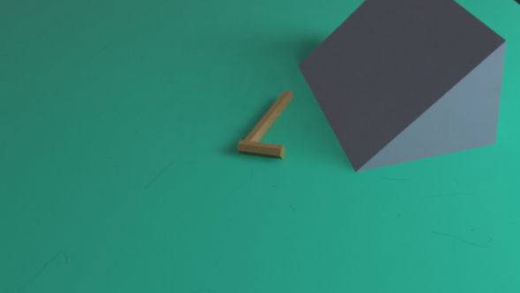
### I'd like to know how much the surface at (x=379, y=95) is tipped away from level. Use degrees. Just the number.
37

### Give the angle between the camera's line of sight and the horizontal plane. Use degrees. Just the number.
31

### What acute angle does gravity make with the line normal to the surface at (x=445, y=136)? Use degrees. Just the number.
90

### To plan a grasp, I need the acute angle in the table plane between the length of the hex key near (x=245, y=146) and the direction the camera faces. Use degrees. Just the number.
28

